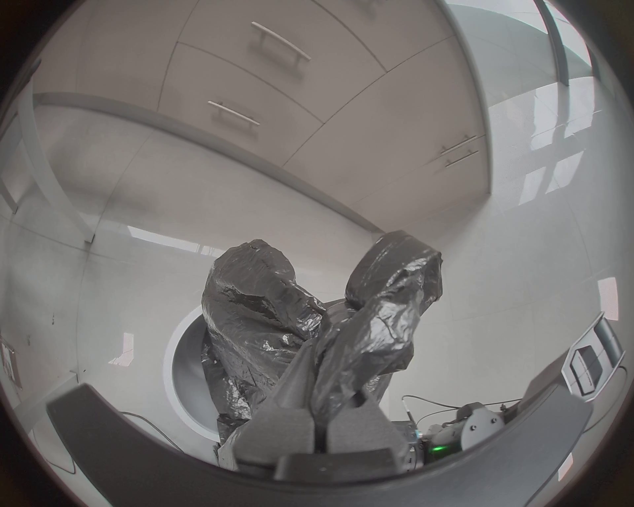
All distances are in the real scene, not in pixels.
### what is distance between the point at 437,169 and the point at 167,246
Approx. 0.941 m.

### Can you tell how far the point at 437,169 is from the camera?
Approx. 0.552 m.

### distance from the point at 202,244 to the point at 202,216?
Approx. 0.086 m.

